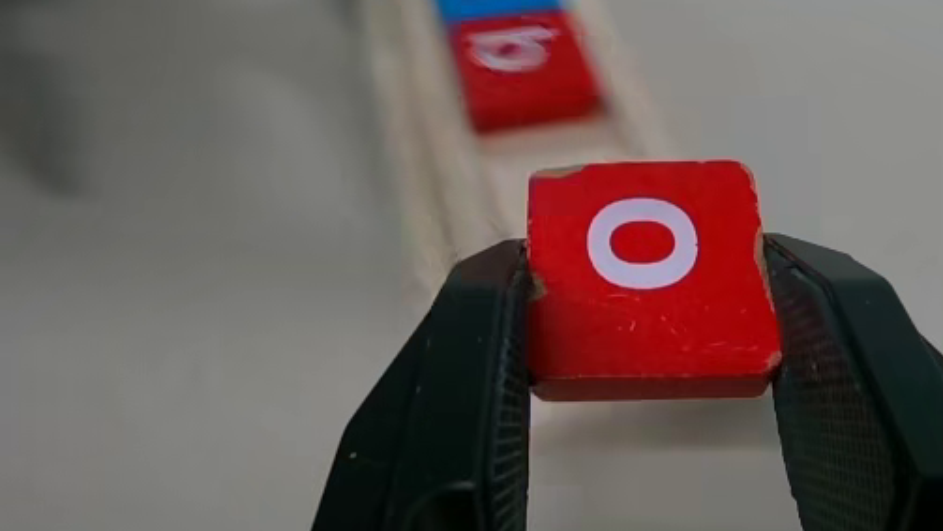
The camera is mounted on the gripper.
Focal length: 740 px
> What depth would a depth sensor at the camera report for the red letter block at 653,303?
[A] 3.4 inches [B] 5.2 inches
A
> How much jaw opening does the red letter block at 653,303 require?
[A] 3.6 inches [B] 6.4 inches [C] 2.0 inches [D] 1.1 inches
D
